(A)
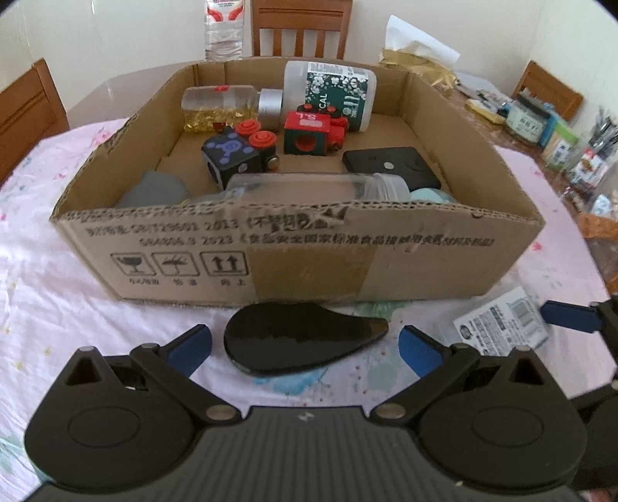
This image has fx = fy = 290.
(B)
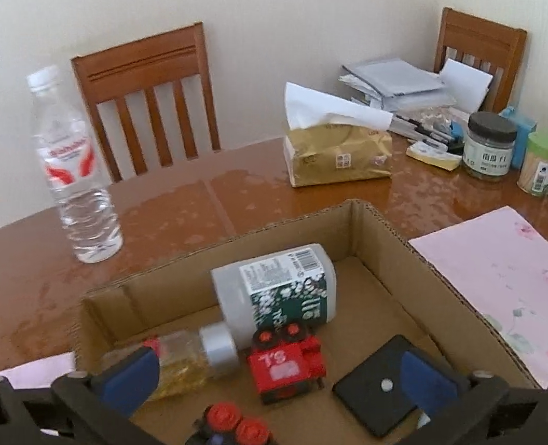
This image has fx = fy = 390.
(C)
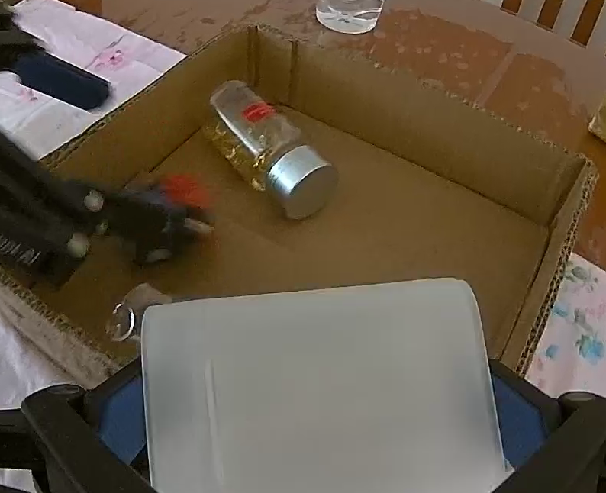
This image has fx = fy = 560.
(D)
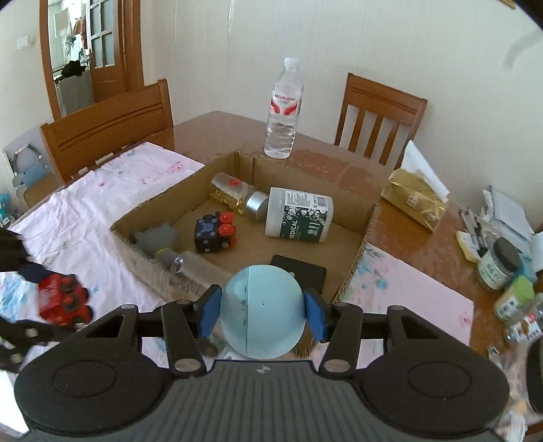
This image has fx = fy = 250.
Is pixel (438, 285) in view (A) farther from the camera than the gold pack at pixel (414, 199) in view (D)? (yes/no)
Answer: No
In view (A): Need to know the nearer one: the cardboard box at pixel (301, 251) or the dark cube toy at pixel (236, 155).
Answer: cardboard box
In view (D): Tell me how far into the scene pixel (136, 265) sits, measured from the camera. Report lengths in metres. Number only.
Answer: 0.264
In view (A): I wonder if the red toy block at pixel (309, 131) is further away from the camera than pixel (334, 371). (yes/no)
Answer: Yes
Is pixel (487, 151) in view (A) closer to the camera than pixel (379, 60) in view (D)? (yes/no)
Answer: Yes
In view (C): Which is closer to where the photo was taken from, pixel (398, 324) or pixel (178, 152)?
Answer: pixel (398, 324)
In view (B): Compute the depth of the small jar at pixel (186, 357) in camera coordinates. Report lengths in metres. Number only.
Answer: 0.244
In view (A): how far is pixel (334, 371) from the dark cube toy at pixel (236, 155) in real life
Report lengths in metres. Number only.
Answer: 0.144
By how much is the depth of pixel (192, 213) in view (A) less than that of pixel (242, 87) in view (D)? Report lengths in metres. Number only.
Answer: 1.243
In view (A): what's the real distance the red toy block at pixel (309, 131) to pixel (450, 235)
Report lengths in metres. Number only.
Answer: 0.145
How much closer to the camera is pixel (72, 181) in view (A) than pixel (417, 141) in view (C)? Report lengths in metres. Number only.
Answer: 0.261
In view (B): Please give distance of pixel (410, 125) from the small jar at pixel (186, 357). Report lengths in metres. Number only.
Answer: 0.519
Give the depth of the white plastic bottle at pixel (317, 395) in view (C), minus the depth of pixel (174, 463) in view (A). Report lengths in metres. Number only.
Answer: 0.071
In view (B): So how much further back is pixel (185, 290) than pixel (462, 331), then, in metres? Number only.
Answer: 0.076
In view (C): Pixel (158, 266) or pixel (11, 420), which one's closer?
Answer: pixel (11, 420)
